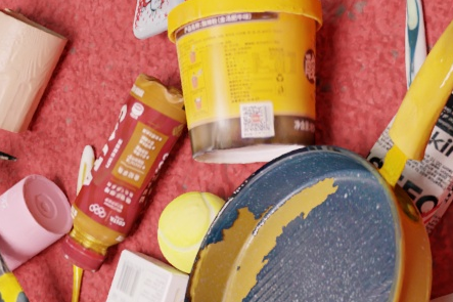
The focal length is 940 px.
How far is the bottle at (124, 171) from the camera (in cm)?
81.6
